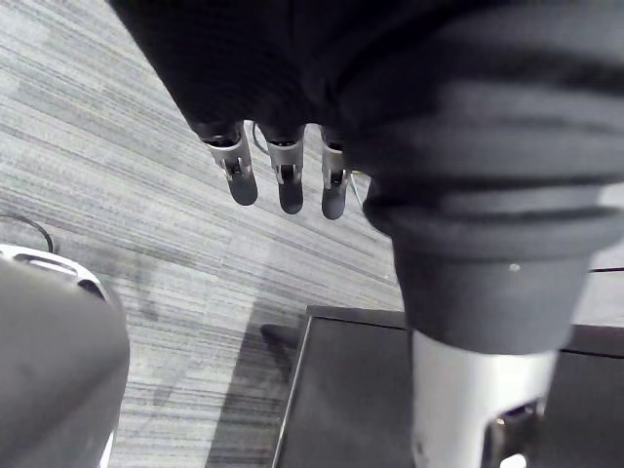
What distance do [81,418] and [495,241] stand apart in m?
0.24

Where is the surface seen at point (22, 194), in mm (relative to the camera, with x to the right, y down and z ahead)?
(-447, -79, 434)

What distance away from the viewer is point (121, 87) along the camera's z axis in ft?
1.69

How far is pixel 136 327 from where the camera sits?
19.57 inches

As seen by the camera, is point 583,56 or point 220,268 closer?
point 583,56

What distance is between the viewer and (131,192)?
0.51 meters

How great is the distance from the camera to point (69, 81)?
1.564 feet

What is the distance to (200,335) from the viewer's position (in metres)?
0.55

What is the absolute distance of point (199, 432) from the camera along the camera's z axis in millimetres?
533

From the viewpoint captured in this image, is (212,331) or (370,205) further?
(212,331)

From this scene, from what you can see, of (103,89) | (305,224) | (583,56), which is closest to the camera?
(583,56)

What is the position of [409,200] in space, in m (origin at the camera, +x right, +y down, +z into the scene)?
(0.017, -0.009, 0.055)

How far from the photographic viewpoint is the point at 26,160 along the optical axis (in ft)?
1.44

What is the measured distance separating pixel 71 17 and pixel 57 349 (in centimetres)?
64.2

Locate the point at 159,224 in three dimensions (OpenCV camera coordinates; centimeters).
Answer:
(-29.2, -3.9, 53.0)

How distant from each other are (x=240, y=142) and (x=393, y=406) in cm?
24.4

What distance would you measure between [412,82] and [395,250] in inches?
1.22

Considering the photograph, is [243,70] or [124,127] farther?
[124,127]

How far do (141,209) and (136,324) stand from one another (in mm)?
198

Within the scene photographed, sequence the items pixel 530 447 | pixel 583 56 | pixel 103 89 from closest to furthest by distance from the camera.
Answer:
pixel 583 56 → pixel 530 447 → pixel 103 89

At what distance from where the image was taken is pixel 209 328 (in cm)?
55.8

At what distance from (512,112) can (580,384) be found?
18.9 centimetres

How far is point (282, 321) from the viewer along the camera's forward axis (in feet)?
2.10
